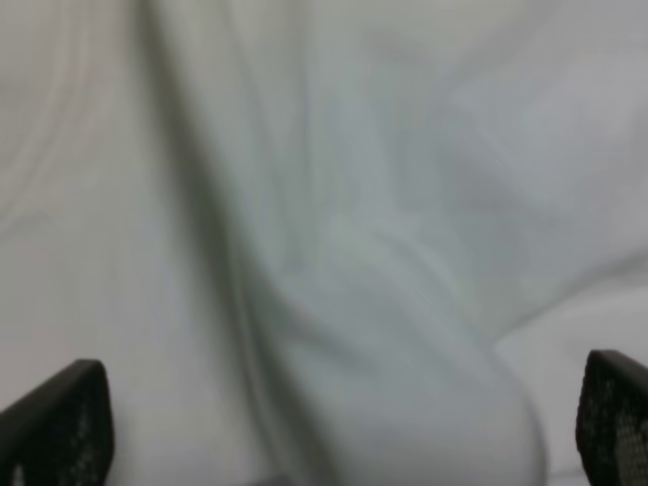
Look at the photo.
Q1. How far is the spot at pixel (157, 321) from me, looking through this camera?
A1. 16 cm

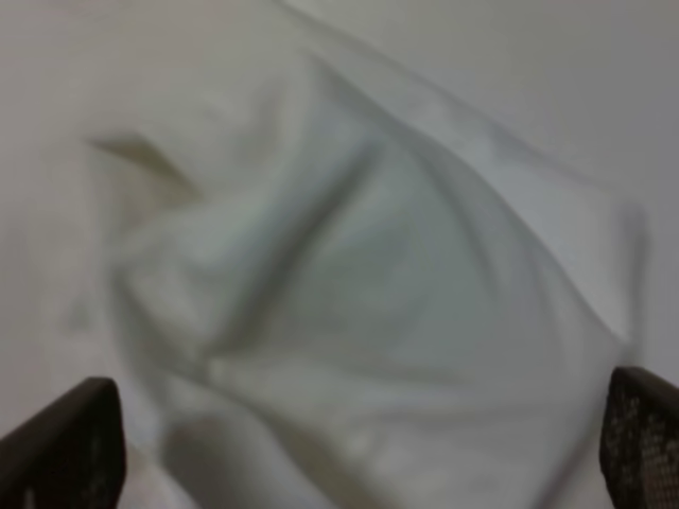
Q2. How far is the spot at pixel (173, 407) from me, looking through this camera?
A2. 21 cm

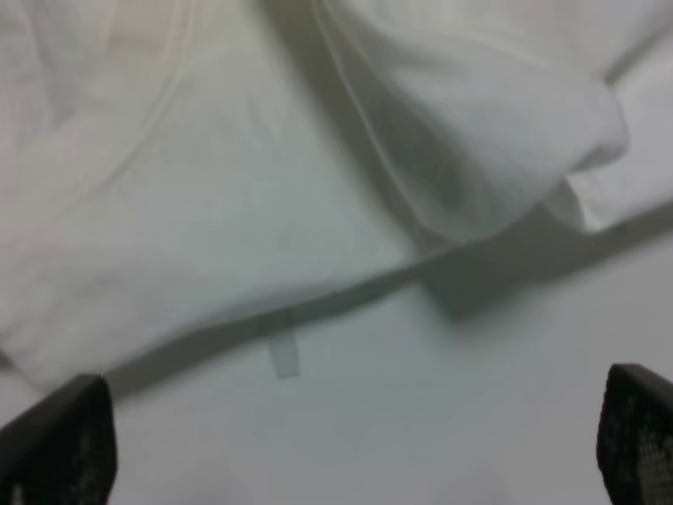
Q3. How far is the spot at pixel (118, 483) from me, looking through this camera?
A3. 21 cm

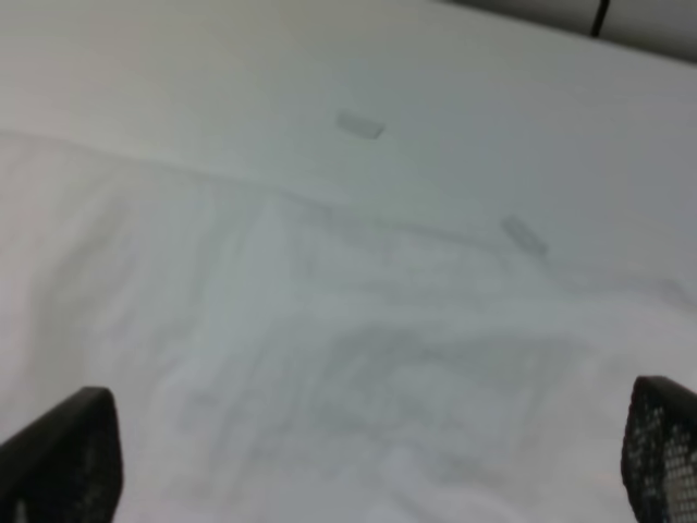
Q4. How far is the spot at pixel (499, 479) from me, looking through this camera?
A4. 32 cm

